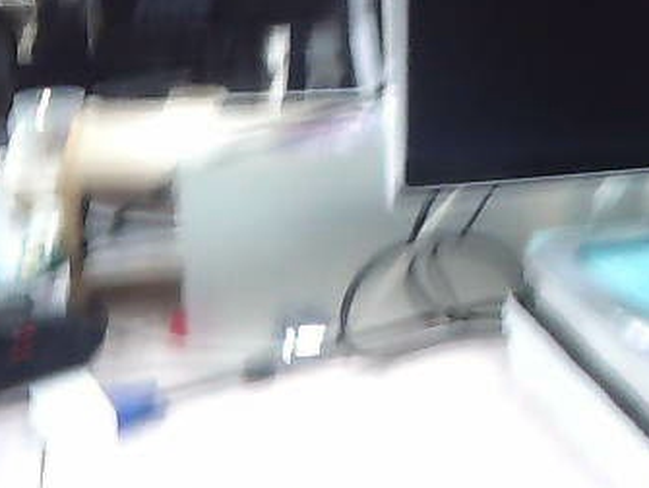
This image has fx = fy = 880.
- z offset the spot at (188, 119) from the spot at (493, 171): 31.4 cm
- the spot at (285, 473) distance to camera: 52.6 cm
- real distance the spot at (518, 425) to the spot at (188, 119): 39.5 cm
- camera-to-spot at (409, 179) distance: 46.2 cm
